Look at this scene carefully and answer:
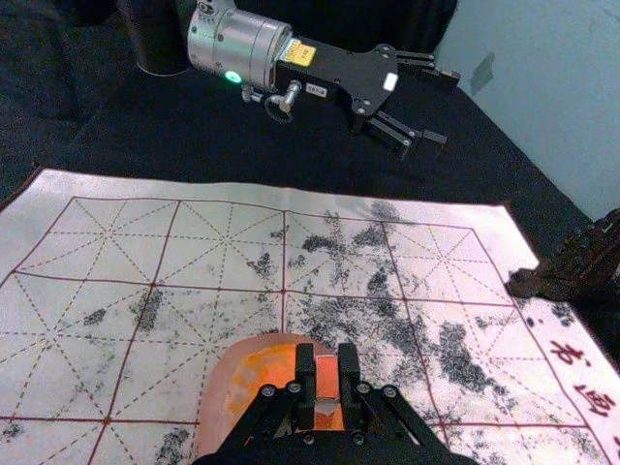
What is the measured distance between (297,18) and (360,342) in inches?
29.18

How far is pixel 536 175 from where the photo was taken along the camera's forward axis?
506 millimetres

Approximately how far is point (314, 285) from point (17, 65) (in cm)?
75.3

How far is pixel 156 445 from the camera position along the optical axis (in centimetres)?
20.7

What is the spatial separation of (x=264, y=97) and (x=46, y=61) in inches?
22.85

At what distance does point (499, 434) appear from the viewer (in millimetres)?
235

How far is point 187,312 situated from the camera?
0.272 m

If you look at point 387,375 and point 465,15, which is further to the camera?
point 465,15

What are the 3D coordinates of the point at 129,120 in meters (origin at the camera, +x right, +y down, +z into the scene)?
(-0.221, -0.139, 0.470)

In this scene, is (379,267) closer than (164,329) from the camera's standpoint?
No

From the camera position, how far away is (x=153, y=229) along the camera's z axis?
0.331m

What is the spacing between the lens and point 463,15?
2.433ft

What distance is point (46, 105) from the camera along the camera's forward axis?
0.750 metres

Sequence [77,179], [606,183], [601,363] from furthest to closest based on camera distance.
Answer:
[606,183], [77,179], [601,363]

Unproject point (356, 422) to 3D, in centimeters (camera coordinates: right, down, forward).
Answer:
(1.8, 7.2, 14.3)

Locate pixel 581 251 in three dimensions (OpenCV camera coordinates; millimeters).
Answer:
(213, 15, 293)

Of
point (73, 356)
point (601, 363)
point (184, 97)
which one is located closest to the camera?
point (73, 356)

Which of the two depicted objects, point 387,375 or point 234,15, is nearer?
point 387,375

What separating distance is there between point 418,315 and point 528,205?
0.245 meters

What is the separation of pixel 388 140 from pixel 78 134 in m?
0.358

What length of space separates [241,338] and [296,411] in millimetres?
128

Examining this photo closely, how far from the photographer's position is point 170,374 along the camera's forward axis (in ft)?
0.780

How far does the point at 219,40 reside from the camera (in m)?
0.304
